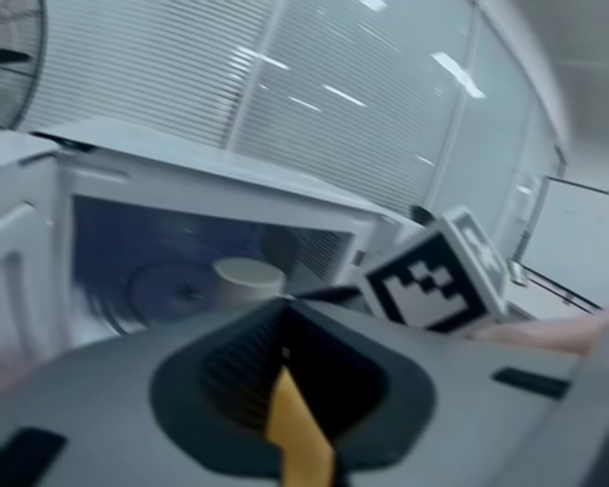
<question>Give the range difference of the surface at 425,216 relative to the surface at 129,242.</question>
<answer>67.4cm</answer>
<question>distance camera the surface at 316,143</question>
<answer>85.6cm</answer>
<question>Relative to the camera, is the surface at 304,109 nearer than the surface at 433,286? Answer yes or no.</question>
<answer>no</answer>
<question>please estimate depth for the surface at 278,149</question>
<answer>81.2cm</answer>
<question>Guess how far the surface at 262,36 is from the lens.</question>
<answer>59.9cm</answer>
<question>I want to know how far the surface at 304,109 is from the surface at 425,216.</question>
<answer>71.3cm</answer>
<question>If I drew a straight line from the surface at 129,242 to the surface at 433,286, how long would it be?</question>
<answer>43.0cm</answer>
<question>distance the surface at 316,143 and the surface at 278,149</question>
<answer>16.1cm</answer>
